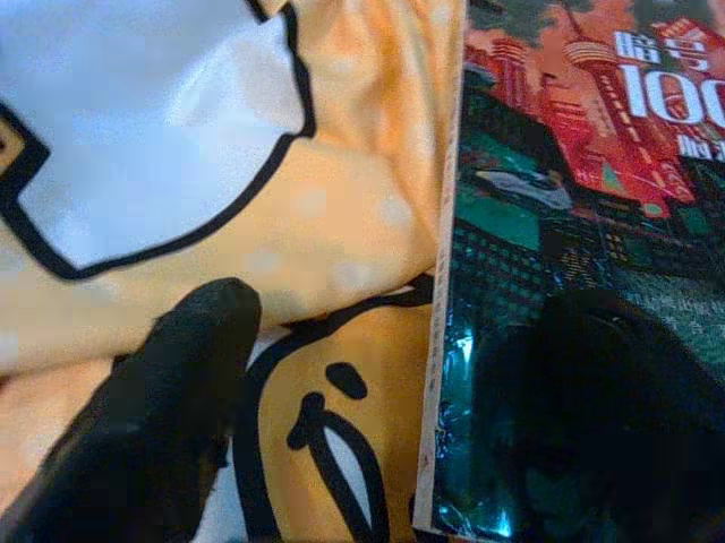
Depth-wise, of the book seen at 566,169 and the spot at 282,92, the nearer is the book seen at 566,169.
By my estimate, the spot at 664,404 is 64 millimeters from the camera.
The distance from the camera to the spot at 514,174 is 125 millimeters.
The estimated depth of the spot at 617,337 from the camera is 74 millimeters.
The spot at 514,174 and the book seen at 566,169 sit about 17 millimeters from each other.
Seen from the camera, the spot at 212,294 lies at a depth of 85 millimeters.
The z-distance from the camera to the spot at 557,408 is 94 millimeters.
